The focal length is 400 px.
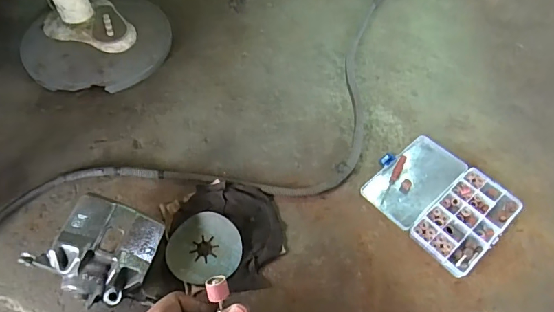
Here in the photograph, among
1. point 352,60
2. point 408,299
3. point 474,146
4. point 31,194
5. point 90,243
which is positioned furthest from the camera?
point 352,60

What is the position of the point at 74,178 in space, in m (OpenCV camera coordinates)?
(-0.330, 0.036, 0.659)

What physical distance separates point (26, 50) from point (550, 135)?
1.013 m

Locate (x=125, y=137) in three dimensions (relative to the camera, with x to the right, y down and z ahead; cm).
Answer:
(-26.9, -3.2, 71.6)

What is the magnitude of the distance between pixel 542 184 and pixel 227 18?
2.300ft

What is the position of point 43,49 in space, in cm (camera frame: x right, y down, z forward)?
(-45.4, -20.8, 78.7)

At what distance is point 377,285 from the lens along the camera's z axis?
0.587 meters

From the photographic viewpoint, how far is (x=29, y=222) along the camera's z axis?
62.0cm

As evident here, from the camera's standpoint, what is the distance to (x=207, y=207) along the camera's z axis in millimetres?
634

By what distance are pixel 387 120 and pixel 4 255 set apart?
666 millimetres

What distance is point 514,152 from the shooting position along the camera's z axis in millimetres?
731

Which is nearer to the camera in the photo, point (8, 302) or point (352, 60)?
point (8, 302)

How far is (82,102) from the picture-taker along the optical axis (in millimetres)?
756

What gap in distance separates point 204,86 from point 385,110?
35.3 cm

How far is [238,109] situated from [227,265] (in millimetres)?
307

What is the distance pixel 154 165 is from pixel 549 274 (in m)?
0.639

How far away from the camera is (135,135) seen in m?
0.722

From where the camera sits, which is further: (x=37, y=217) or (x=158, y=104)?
(x=158, y=104)

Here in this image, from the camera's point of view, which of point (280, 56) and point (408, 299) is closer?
point (408, 299)

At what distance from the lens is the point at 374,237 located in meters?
0.630

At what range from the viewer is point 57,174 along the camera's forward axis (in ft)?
2.201

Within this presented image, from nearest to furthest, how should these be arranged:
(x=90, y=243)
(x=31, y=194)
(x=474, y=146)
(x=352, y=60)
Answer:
(x=90, y=243) → (x=31, y=194) → (x=474, y=146) → (x=352, y=60)

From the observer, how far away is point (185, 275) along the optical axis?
574 mm
